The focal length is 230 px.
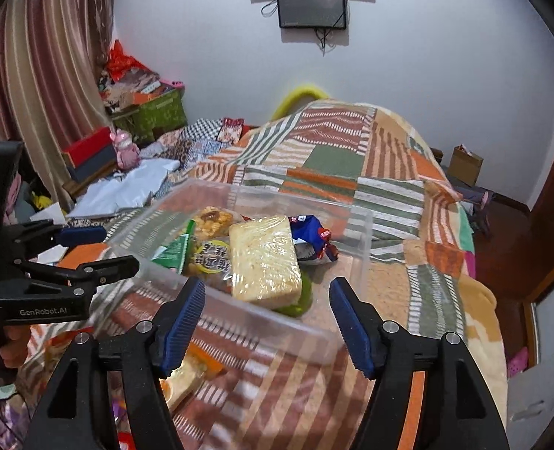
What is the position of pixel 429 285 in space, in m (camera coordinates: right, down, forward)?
(0.188, 0.073, 0.230)

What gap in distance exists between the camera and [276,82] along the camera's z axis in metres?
1.31

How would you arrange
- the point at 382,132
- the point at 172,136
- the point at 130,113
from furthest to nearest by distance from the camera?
1. the point at 130,113
2. the point at 172,136
3. the point at 382,132

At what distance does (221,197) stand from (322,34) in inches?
51.29

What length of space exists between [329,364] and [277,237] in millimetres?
127

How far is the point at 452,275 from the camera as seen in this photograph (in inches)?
9.74

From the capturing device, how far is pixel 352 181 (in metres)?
0.35

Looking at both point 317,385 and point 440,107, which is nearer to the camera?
point 317,385

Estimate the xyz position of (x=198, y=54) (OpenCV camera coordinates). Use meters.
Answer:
(-0.548, -1.245, 1.254)

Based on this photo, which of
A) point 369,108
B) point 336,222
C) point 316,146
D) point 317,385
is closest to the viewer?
point 317,385

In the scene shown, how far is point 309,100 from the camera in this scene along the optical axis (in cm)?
132.3

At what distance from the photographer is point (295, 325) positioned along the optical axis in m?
0.14

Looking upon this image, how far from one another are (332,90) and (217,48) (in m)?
0.85

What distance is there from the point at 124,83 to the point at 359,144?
1.92m

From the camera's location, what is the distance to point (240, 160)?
0.49 m

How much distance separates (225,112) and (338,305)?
5.788 ft

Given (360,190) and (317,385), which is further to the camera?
(360,190)

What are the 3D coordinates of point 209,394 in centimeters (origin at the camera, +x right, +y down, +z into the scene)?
(-5.7, 15.0, 15.5)

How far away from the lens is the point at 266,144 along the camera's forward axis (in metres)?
0.53

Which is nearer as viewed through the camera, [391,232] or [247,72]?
[391,232]

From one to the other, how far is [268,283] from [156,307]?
14.8 cm

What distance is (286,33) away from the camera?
105.0 cm

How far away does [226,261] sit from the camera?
22.4cm
